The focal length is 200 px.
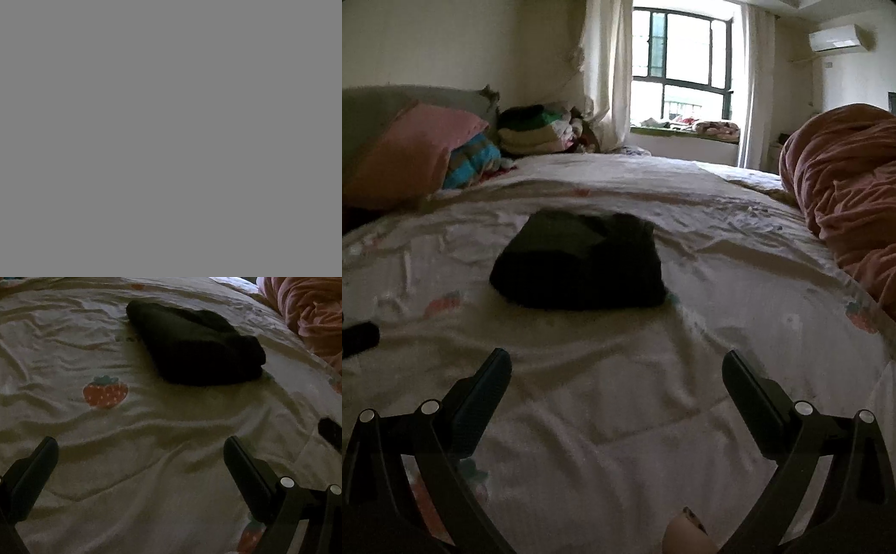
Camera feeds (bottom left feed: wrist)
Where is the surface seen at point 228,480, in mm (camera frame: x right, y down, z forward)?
(57, 65, 188)

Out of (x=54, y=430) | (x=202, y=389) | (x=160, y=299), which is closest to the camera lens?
(x=54, y=430)

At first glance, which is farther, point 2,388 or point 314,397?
point 314,397

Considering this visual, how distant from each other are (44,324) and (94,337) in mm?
116

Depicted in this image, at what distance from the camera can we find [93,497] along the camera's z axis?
0.146m

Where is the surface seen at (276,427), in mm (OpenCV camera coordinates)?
(148, 22, 257)

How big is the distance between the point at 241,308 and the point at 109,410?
659 millimetres

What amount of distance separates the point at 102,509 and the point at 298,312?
84.7 cm

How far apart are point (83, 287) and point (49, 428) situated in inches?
19.80

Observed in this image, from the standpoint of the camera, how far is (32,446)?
0.518ft

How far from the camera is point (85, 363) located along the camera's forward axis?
269mm

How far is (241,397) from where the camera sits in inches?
11.45

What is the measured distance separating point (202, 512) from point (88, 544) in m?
0.094

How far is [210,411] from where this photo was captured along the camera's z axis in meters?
0.255

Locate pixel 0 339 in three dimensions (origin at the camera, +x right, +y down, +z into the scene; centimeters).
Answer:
(-29.8, -12.5, 24.7)

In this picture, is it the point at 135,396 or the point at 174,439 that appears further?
the point at 135,396

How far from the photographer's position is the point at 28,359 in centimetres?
24.2

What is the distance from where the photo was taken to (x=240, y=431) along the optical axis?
9.31 inches

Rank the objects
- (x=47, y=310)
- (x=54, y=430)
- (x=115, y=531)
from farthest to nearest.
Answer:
(x=47, y=310)
(x=54, y=430)
(x=115, y=531)

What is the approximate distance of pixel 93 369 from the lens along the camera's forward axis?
26.3 cm

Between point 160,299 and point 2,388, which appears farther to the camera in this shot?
point 160,299

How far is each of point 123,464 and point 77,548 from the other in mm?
86

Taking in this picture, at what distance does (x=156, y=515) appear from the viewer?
150 millimetres
